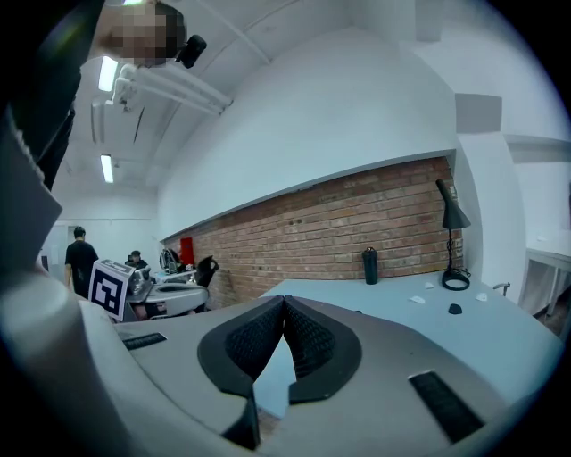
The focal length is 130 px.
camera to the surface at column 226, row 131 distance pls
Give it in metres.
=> Approx. 1.261m
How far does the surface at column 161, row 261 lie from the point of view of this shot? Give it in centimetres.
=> Approx. 162.7cm
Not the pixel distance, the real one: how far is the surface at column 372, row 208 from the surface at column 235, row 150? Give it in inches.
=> Approx. 49.6in
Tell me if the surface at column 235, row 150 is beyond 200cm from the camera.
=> No
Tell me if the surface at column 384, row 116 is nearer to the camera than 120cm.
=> Yes
